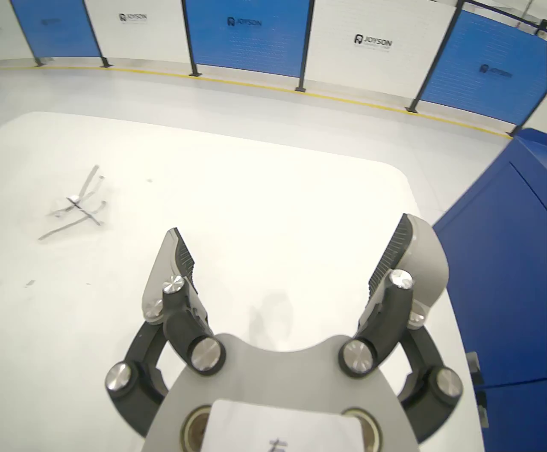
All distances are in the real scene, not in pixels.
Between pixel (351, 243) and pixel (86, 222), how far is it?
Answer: 403 mm.
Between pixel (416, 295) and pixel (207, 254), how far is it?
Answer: 247 mm.
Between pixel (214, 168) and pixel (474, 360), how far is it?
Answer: 492 mm.
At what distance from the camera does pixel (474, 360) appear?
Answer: 228 mm.
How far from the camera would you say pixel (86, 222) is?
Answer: 282 mm.
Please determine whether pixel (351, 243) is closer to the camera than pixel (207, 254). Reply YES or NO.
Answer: NO.
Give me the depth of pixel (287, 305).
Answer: 240 mm.
